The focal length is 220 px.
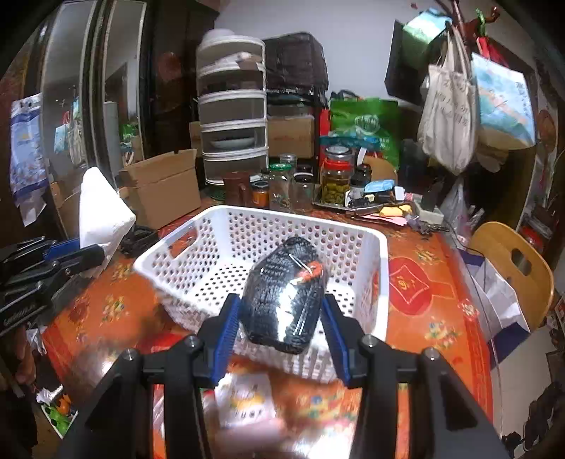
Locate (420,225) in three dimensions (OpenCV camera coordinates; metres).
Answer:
(0.414, -0.050, 0.544)

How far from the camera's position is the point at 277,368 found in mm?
251

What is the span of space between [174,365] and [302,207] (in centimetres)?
60.2

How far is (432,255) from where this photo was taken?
0.448m

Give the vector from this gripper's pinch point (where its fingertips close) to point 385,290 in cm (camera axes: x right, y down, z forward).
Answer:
(10.6, 1.3, 7.1)

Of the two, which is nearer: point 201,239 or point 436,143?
point 201,239

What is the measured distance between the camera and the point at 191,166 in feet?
2.001

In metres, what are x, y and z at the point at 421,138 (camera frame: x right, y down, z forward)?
(0.544, -0.399, 0.632)

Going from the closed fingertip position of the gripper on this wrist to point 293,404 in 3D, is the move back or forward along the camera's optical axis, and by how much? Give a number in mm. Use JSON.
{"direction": "forward", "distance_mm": 79}

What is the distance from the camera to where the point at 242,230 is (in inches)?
15.75

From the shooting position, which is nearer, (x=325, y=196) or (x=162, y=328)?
(x=162, y=328)

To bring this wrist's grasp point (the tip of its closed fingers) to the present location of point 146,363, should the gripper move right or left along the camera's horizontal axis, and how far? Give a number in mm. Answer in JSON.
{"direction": "left", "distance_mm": 51}

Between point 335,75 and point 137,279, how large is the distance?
1467 mm

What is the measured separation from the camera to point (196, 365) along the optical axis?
0.062 meters

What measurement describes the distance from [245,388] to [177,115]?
1367mm

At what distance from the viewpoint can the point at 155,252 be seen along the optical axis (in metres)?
0.273

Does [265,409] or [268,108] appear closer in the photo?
[265,409]

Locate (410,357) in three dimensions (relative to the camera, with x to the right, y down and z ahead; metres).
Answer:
(0.049, 0.043, 0.062)

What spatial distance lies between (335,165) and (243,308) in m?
0.588

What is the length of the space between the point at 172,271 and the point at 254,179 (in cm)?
44.9

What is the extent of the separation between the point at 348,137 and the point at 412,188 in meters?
0.431

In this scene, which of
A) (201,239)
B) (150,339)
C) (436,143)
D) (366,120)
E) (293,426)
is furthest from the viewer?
(366,120)

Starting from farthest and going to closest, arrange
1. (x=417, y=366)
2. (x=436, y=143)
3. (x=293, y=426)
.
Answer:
(x=436, y=143), (x=293, y=426), (x=417, y=366)

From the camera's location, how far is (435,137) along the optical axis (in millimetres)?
584

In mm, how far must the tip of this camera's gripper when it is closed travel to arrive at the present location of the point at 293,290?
28

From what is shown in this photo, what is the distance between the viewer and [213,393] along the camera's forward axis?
19.3 centimetres

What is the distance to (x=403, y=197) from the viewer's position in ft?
2.086
